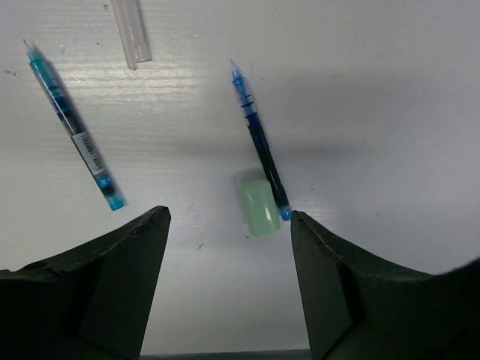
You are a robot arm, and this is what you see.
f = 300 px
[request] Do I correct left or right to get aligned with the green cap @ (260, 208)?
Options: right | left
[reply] right
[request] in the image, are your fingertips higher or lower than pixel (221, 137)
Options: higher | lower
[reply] lower
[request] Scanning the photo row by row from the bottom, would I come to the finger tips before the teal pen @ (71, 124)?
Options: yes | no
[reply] yes
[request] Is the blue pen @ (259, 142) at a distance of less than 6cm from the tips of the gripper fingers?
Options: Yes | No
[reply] No
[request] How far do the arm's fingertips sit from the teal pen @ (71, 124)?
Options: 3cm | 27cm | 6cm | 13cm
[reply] 13cm
